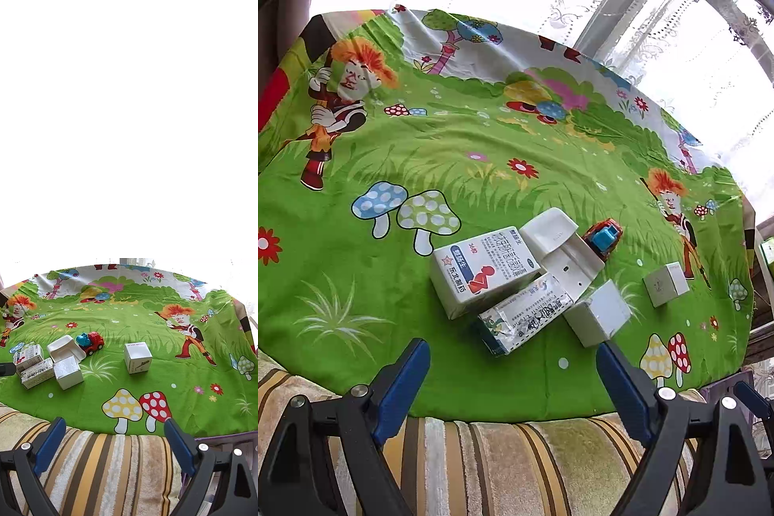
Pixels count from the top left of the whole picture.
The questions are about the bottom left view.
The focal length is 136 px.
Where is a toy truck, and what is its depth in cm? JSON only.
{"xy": [92, 342], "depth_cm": 27.7}
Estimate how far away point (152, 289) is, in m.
0.431
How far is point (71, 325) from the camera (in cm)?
35.9
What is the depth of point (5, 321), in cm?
34.5
